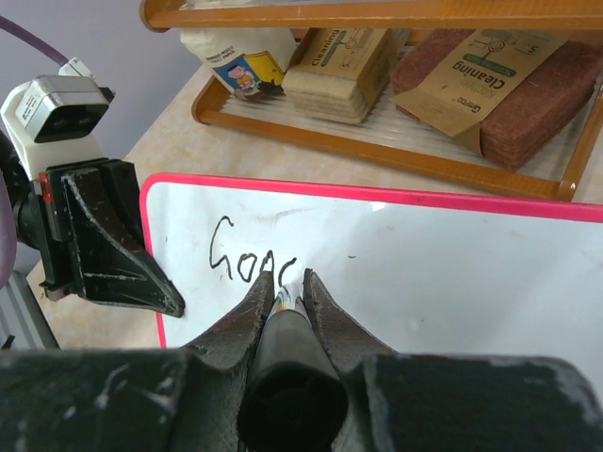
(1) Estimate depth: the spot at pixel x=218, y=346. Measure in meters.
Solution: 0.080 m, roughly.
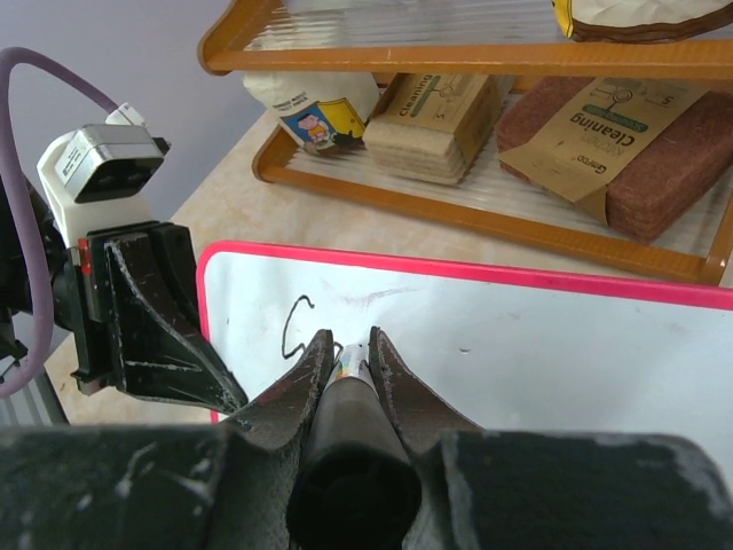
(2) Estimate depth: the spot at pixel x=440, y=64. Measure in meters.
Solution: 0.310 m, roughly.
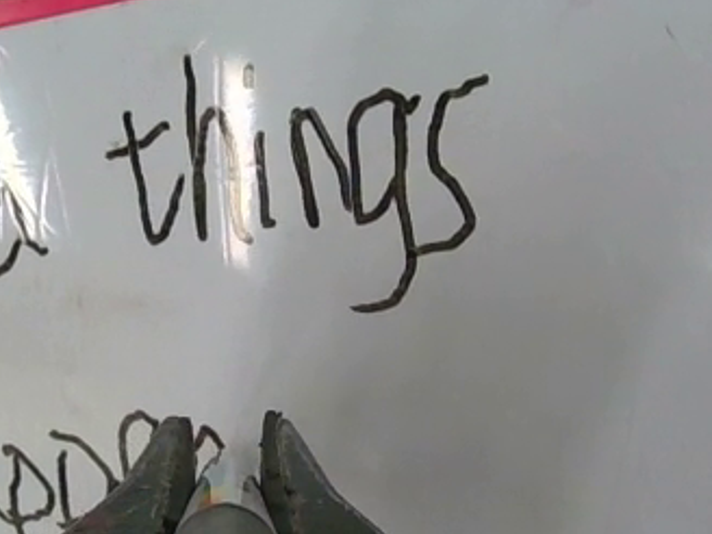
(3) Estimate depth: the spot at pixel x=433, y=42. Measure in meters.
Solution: 0.169 m, roughly.
